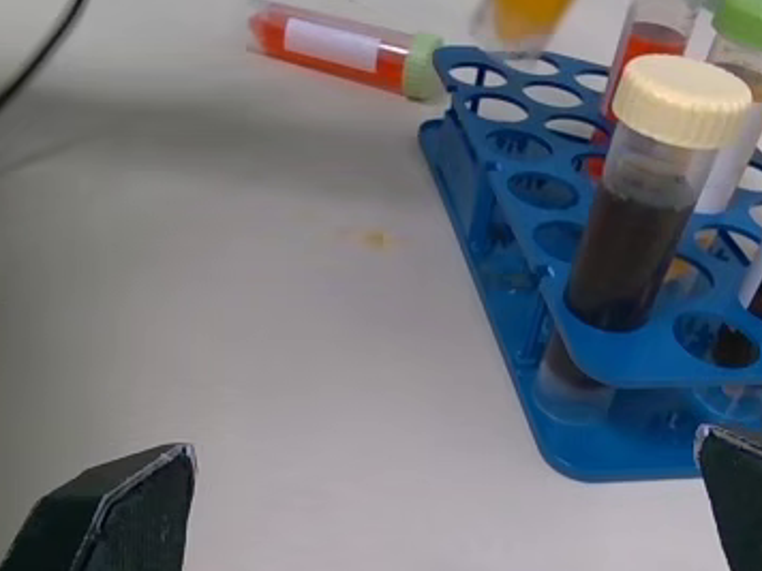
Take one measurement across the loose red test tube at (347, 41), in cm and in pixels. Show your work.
Actual size ≈ 2.8 cm
Edge pixels: (340, 76), (352, 22)
Apparent size = √((352 − 340)² + (76 − 22)²) = 55 px
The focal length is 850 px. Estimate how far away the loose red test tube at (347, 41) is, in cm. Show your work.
Depth = focal length × actual size / apparent size = 850 × 2.8 / 55 = 43.3 cm
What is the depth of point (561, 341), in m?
0.275
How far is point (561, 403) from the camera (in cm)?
28.3
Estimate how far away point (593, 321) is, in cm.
26.2
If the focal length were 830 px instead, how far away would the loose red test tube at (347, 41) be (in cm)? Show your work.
Depth = focal length × actual size / apparent size = 830 × 2.8 / 55 = 42.3 cm
